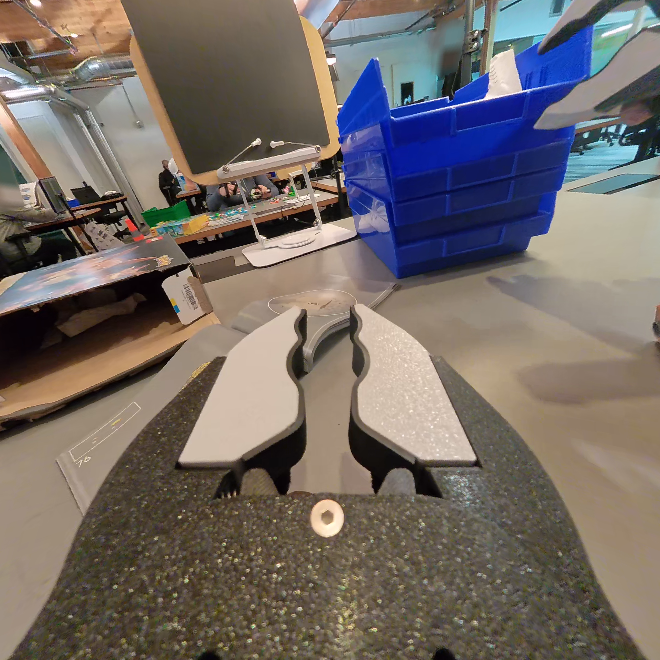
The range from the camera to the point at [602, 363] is 20.8 cm.
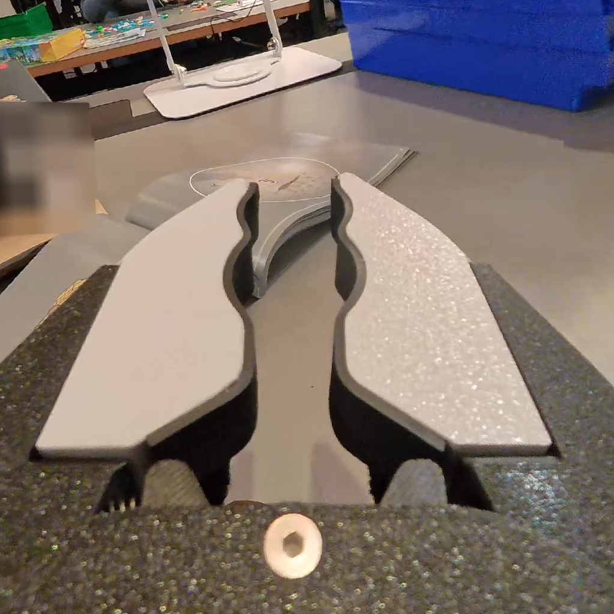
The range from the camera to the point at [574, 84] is 34.8 cm.
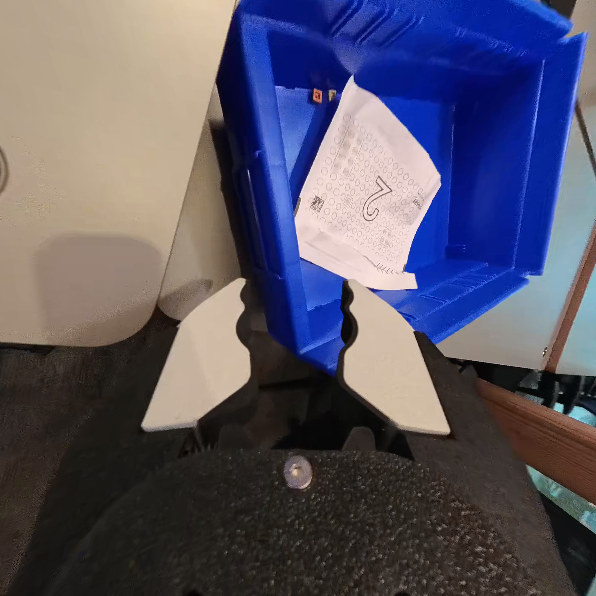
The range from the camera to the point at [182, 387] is 7.0 cm.
